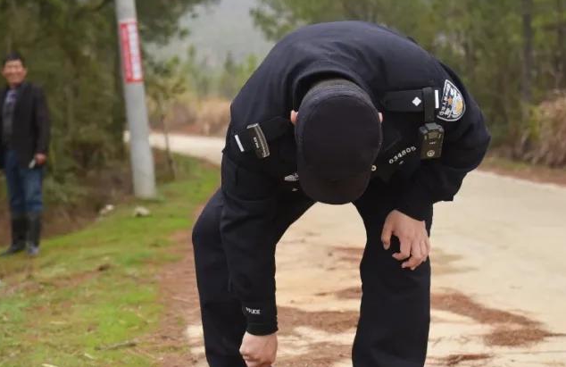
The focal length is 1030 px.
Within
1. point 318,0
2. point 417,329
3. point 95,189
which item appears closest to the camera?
point 417,329

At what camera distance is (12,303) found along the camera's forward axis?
22.1 ft

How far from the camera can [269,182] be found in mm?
3256

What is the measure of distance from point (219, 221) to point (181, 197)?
10264 mm

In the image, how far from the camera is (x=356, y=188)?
2979 millimetres

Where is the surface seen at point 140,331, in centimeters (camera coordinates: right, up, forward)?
(-80, -83, 577)

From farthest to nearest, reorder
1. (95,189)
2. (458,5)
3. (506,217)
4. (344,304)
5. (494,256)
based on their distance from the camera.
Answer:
(458,5) > (95,189) > (506,217) > (494,256) > (344,304)

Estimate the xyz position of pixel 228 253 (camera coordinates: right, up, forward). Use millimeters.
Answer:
(-180, -228, 3368)

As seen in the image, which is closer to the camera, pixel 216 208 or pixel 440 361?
pixel 216 208

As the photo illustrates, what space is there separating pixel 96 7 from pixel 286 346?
11579 millimetres

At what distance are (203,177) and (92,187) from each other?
1950 millimetres

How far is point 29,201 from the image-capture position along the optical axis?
9.40m

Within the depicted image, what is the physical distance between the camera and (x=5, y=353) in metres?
5.38

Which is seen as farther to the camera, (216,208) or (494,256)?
(494,256)

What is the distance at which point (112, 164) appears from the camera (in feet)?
59.1

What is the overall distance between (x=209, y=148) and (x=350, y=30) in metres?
23.1

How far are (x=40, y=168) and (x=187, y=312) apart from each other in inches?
147

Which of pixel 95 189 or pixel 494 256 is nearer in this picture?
pixel 494 256

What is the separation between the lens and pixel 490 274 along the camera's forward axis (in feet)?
22.9

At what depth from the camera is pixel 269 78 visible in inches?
124

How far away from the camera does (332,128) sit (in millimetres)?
2832

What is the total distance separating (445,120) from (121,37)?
1029 centimetres

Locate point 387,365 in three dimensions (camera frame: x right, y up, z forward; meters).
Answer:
(0.36, -0.63, 3.57)
